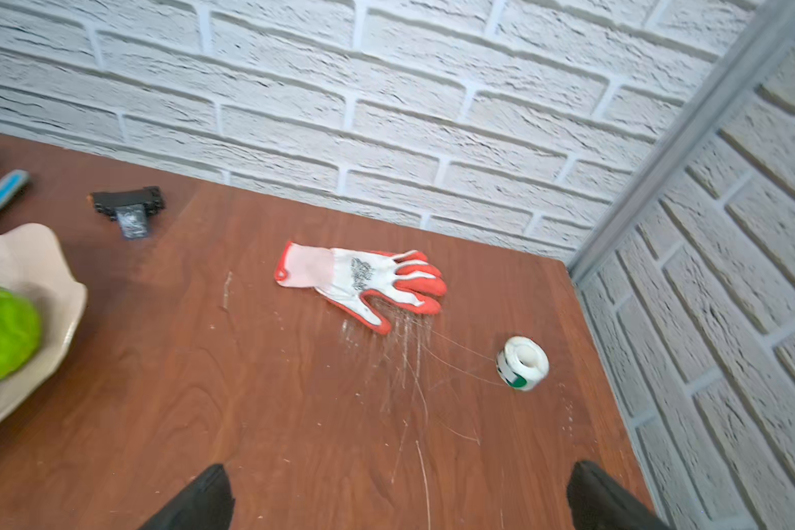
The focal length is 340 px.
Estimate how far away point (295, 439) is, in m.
0.321
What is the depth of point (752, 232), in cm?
35.5
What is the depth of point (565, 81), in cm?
41.6
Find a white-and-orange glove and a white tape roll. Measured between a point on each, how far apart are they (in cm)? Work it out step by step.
White-and-orange glove: at (349, 275), depth: about 44.6 cm
White tape roll: at (522, 360), depth: about 40.7 cm
Gap in the image plane: about 23.2 cm
Depth gap = 44.6 - 40.7 = 3.9 cm
Distance = sqrt(gap in the image plane^2 + depth gap^2) = sqrt(23.2^2 + 3.9^2) = 23.5 cm
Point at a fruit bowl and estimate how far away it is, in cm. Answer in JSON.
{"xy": [18, 260], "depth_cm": 31.9}
